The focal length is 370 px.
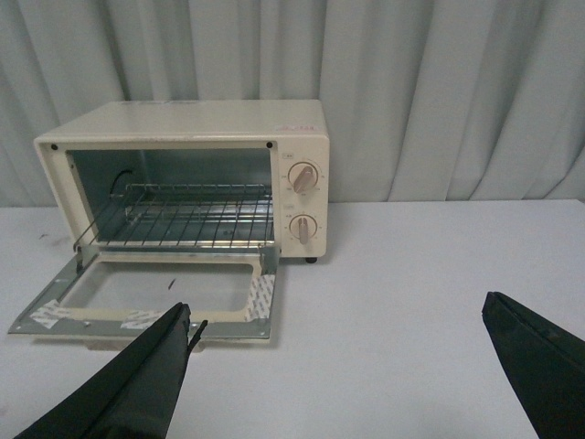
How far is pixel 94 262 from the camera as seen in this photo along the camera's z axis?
467 millimetres

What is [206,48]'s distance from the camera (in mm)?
511

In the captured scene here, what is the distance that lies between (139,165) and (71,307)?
267 mm

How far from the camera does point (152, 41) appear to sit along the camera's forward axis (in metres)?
0.51

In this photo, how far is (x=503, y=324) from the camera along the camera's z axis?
0.09m

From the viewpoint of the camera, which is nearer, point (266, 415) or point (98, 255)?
point (266, 415)

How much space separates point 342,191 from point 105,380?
58.4 centimetres

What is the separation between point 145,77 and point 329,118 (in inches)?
11.31

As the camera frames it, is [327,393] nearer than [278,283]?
Yes

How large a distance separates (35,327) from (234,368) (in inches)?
8.72

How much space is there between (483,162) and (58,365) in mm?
688

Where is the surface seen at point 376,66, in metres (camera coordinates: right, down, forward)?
(0.122, -0.233, 0.534)

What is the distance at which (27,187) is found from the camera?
0.64 metres

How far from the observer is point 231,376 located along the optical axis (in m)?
0.38

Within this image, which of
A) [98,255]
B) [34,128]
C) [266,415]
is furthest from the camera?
[34,128]

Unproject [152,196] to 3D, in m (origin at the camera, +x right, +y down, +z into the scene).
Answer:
(-0.237, -0.047, 0.610)

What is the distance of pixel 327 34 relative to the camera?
0.50 m

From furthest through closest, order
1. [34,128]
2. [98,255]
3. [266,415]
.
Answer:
[34,128] > [98,255] > [266,415]

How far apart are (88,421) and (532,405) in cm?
9.5

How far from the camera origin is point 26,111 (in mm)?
578

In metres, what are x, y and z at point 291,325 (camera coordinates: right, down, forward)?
(-0.002, 0.123, 0.443)

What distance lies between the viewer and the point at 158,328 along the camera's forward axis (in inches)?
3.40
